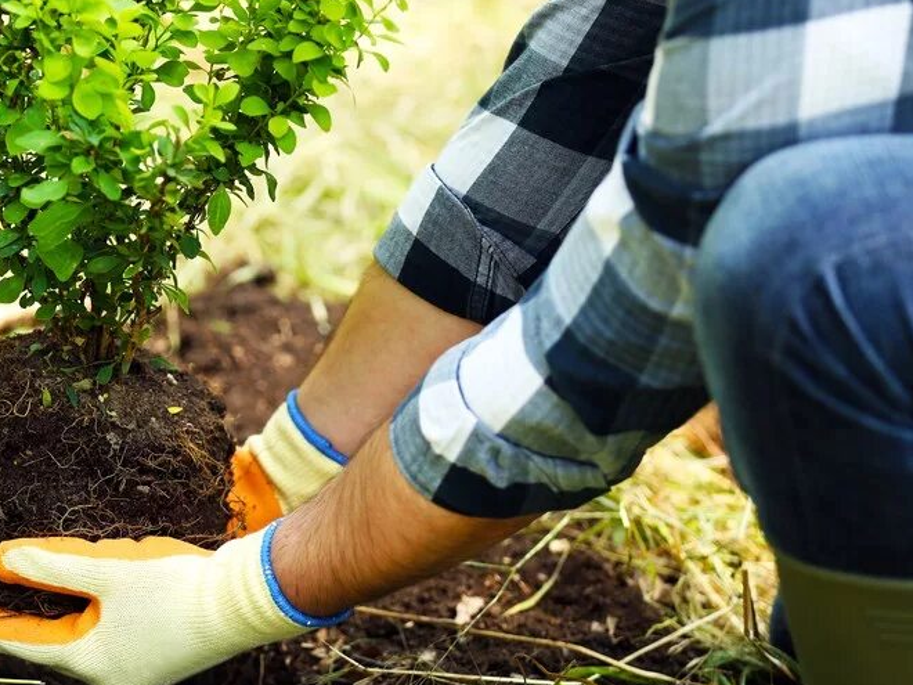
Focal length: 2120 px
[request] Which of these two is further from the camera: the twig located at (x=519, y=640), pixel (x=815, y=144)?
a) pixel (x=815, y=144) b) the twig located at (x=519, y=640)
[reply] b
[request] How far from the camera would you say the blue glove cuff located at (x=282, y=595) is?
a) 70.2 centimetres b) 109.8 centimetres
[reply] b
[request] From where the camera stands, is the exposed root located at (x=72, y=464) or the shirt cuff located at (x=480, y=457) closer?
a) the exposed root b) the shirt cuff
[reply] b
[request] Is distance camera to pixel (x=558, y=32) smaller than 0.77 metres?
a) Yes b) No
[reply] b
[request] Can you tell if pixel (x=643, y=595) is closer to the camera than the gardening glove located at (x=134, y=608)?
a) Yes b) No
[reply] b
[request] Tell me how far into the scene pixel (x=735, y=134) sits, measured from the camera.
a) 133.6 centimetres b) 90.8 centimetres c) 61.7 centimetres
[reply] b
